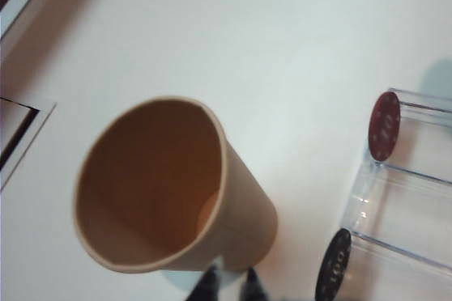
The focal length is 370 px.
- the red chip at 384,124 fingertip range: 13.3 centimetres
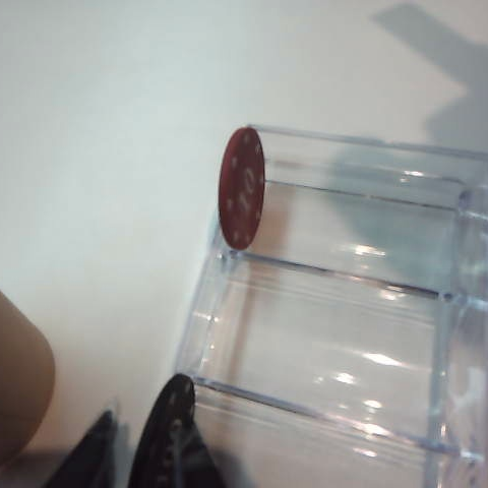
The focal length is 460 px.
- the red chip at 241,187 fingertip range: 7.5 centimetres
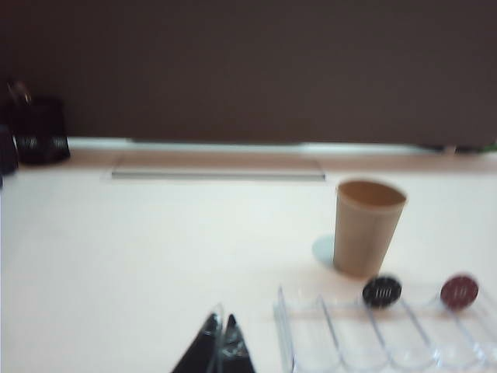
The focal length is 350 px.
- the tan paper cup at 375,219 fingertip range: 28.2 centimetres
